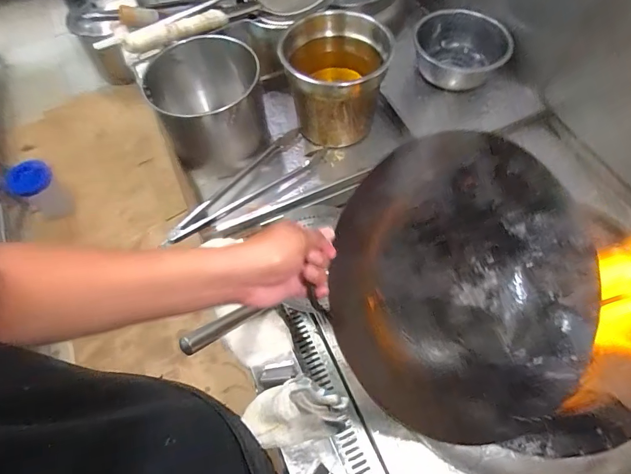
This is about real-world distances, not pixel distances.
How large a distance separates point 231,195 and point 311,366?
0.397 metres

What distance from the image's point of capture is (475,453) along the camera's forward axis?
0.622 meters

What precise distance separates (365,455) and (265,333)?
27.7cm

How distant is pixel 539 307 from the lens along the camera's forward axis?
2.156 feet

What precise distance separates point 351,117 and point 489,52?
0.500 meters

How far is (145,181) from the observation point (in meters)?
1.878

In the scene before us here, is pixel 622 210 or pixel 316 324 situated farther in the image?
pixel 622 210

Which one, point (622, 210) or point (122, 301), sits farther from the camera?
point (622, 210)

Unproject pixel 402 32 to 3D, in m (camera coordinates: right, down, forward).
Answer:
(0.257, -0.602, 1.176)

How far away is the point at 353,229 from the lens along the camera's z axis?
565 mm

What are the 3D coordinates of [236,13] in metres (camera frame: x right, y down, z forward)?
(-0.182, -0.514, 0.919)

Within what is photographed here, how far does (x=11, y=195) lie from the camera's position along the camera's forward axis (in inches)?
63.12

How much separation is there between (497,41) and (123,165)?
1.708 m

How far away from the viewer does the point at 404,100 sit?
1.046 metres

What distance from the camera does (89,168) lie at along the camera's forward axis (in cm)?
200.4

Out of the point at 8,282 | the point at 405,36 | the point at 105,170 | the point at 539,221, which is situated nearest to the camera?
the point at 8,282

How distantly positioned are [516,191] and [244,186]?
54.2cm

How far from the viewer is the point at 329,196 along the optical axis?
898mm

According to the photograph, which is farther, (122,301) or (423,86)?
(423,86)

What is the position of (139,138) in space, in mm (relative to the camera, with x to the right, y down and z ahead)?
(-866, -485, 1966)

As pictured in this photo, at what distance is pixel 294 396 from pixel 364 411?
0.650 ft

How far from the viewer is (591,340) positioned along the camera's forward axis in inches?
23.87

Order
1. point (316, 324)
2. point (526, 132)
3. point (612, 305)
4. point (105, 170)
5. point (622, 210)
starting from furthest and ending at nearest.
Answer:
point (105, 170) → point (526, 132) → point (622, 210) → point (316, 324) → point (612, 305)
